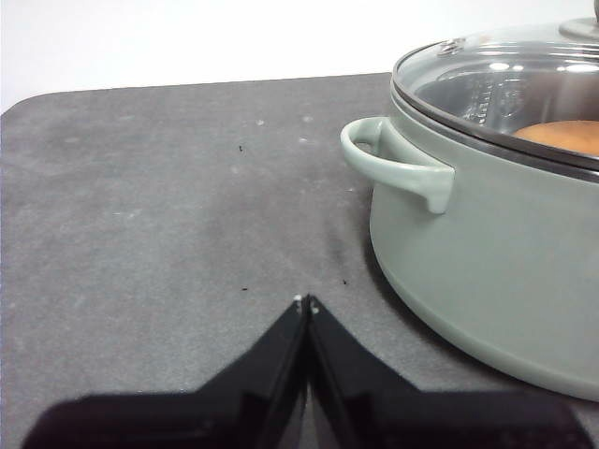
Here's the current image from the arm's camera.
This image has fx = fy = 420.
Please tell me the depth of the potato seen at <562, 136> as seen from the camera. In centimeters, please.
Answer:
29.1 cm.
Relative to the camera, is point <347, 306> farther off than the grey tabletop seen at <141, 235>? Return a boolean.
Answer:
False
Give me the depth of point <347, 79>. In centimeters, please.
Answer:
71.5 cm.
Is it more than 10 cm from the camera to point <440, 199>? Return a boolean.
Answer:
True
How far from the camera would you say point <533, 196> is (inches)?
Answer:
6.8 in.
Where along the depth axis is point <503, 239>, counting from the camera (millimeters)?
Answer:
190 mm.
